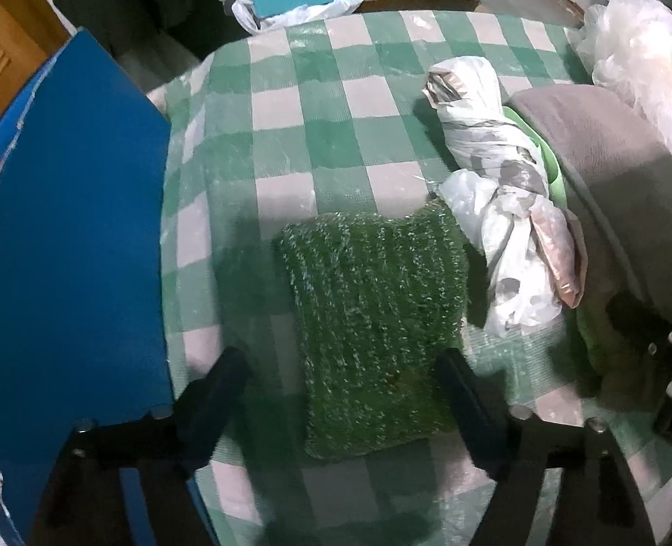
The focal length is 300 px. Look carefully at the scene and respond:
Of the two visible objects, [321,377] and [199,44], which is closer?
[321,377]

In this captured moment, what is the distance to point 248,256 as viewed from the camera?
4.44 inches

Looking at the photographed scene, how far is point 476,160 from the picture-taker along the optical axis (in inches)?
4.17

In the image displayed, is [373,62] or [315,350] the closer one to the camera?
[315,350]

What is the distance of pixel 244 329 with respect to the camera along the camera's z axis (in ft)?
0.35

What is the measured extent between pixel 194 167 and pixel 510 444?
159 millimetres

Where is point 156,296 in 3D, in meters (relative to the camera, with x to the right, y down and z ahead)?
(-0.092, 0.012, 0.133)

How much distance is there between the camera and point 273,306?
0.358 feet

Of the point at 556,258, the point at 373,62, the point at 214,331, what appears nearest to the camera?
the point at 556,258

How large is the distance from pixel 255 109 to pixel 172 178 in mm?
54

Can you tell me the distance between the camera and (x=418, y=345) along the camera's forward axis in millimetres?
103

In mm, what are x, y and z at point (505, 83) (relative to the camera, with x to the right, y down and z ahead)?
(101, -113, 130)

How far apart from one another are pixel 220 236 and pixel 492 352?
12.1 centimetres

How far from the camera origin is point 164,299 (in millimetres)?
121

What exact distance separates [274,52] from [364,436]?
19.6 centimetres

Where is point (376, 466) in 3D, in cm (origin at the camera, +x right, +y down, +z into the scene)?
(1.5, 7.4, 9.6)

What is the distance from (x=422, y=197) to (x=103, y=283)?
147 millimetres

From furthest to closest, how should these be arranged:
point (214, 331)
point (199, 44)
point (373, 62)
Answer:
1. point (199, 44)
2. point (373, 62)
3. point (214, 331)

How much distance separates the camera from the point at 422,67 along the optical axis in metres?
0.13

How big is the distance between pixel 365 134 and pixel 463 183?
5.3 cm

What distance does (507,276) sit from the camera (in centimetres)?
8.9

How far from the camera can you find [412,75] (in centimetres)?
13.4
